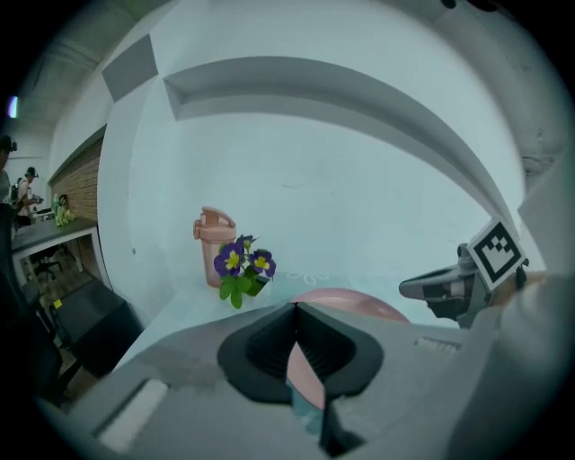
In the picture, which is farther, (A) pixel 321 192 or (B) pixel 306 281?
(A) pixel 321 192

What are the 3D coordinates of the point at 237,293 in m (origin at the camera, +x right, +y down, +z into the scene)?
(-0.080, 0.091, 0.184)

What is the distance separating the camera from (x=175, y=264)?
547mm

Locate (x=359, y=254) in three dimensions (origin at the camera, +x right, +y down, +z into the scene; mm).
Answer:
(304, 98, 555)

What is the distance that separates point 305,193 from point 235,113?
442 millimetres

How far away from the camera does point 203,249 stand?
27.4 cm

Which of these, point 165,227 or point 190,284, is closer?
point 190,284

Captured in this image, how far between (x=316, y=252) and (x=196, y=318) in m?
0.457

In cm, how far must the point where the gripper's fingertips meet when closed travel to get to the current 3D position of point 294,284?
27.8

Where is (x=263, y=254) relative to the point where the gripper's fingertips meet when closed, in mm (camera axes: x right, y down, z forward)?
(-52, -17, 105)

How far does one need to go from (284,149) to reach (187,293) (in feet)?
1.782

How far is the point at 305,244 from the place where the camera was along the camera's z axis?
0.539m

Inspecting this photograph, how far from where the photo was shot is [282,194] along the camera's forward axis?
0.498 meters

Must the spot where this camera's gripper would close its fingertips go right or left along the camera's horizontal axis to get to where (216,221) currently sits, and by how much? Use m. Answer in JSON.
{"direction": "left", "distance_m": 0.173}

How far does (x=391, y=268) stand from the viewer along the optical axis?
0.578 metres

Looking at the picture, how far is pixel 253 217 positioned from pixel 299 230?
18.6 centimetres

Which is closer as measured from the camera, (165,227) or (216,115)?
(216,115)

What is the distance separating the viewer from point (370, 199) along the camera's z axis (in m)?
0.506

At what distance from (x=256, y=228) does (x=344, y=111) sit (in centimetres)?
60.5

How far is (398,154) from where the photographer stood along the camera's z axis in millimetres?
461

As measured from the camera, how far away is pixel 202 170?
1.532 feet

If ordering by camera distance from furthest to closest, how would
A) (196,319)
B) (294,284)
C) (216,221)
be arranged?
(294,284) → (216,221) → (196,319)

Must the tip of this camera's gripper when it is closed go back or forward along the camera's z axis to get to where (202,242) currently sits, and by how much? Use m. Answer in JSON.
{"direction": "forward", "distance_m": 0.157}

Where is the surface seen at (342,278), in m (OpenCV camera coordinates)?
(0.175, 0.158, 0.428)

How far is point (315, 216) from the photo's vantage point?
1.696ft

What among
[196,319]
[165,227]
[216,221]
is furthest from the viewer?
[165,227]

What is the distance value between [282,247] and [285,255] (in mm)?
36
